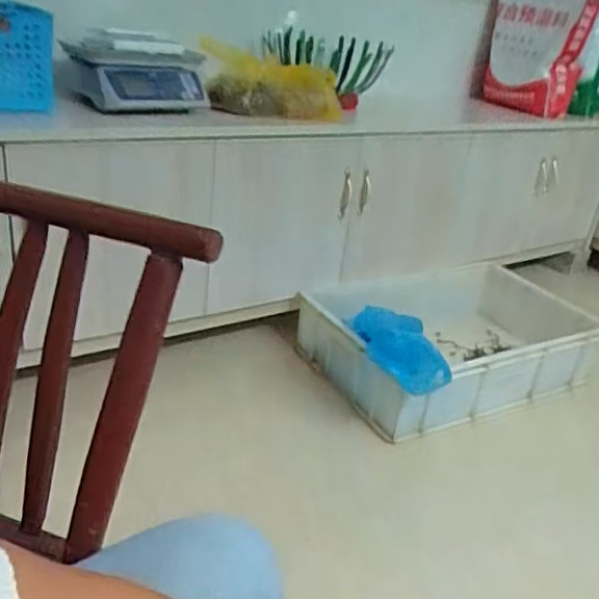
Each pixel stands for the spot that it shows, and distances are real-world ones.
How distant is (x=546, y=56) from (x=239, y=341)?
128.7cm

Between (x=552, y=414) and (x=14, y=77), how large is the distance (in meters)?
1.312

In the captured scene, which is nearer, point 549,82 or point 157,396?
point 157,396

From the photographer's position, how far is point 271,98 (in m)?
1.512

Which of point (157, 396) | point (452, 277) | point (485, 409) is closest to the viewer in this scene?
point (157, 396)

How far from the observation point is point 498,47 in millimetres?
1906

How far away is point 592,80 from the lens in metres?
1.882

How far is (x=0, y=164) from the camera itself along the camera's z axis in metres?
1.080

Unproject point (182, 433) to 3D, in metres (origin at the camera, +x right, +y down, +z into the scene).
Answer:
(-0.242, 0.276, 1.256)

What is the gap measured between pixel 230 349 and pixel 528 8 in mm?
1357

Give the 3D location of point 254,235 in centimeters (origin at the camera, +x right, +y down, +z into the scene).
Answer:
(-11.7, -16.5, 157.1)

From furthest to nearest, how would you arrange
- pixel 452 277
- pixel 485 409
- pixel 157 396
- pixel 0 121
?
pixel 452 277
pixel 485 409
pixel 157 396
pixel 0 121

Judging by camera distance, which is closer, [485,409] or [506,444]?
[506,444]

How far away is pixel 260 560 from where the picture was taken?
0.433 m

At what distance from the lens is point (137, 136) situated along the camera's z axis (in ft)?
4.151

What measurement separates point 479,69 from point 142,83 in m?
1.230

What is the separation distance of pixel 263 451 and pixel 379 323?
0.362 m

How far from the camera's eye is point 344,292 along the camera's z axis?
5.478ft

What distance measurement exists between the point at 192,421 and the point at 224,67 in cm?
86.9

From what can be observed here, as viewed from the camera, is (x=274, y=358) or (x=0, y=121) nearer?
(x=0, y=121)

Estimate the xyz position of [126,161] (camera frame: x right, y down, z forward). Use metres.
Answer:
(-0.370, -0.294, 1.296)

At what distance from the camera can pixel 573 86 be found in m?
1.866

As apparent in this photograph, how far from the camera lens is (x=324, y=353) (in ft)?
4.866
